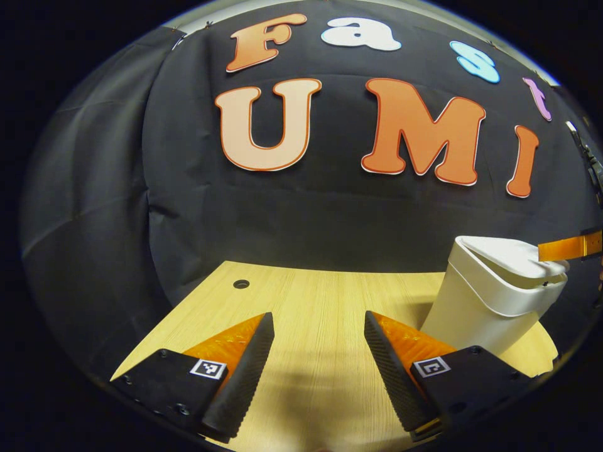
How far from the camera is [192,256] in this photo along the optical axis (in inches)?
26.23

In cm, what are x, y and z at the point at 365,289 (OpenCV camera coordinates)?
(21.0, 23.7, 60.9)

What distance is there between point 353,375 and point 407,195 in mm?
550

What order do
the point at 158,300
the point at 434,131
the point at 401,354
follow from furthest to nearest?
the point at 158,300 > the point at 434,131 > the point at 401,354

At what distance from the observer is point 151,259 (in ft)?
1.70

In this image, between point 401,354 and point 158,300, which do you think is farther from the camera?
point 158,300

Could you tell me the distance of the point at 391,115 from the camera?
43.5cm

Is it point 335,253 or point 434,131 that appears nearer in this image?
point 434,131

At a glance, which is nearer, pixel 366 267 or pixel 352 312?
pixel 352 312

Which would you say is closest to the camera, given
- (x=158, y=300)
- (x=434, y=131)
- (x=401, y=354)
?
(x=401, y=354)

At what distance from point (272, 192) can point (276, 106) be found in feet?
0.99

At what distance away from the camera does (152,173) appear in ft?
1.55

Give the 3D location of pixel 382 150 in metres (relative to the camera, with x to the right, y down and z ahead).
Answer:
(0.220, -0.237, 0.488)

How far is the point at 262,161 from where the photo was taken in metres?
0.57

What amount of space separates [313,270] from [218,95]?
2.531 feet

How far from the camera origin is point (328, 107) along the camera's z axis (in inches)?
18.16

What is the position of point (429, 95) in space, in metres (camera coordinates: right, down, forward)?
(0.359, -0.437, 0.375)

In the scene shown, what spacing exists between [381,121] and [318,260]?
54.2 centimetres

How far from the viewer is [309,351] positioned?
0.37 meters

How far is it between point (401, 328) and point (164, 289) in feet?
2.43

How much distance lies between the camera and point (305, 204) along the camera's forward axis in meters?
0.61

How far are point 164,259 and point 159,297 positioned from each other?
0.518 ft

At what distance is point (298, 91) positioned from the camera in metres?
0.45
